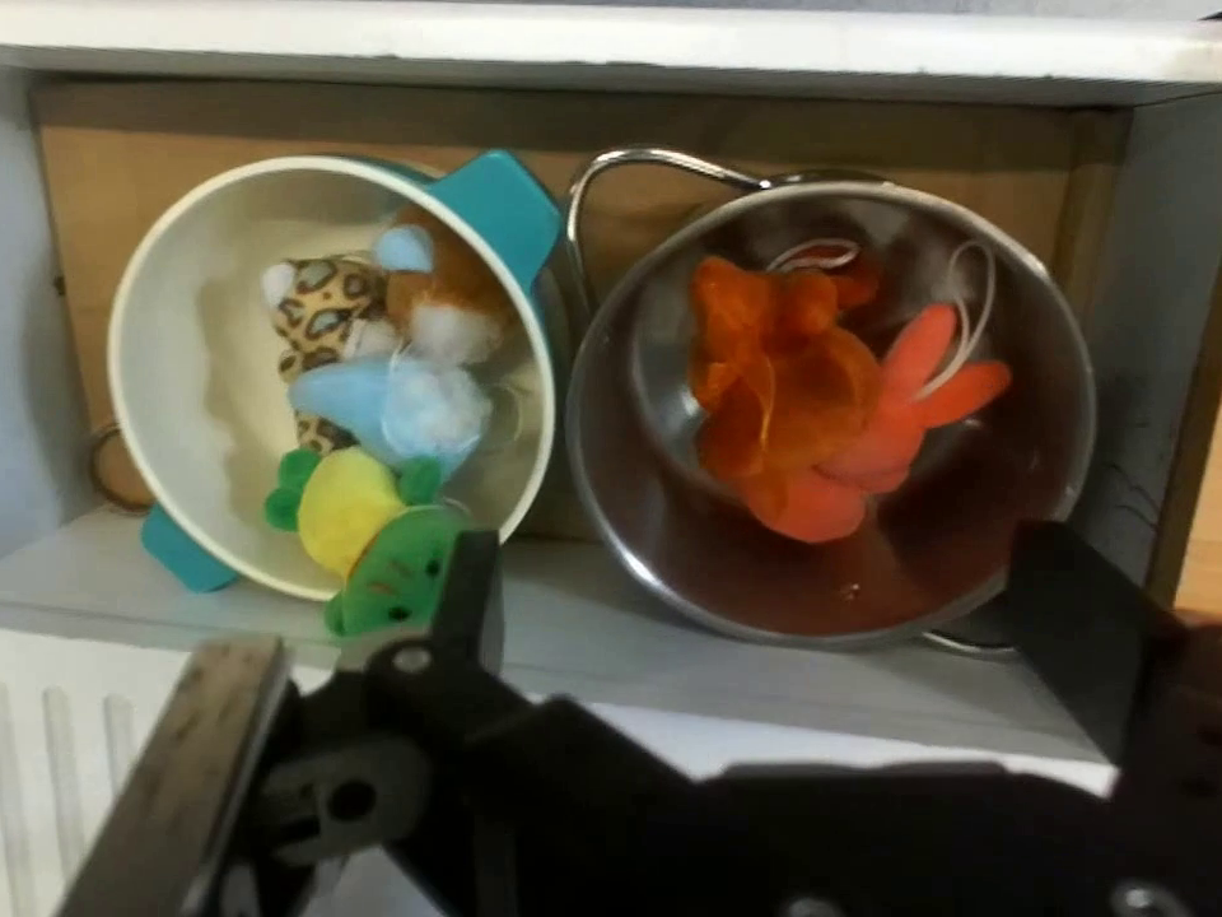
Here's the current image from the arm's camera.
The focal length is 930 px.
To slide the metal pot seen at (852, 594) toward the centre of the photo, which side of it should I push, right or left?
right

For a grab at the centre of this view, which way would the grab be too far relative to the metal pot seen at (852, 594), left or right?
left

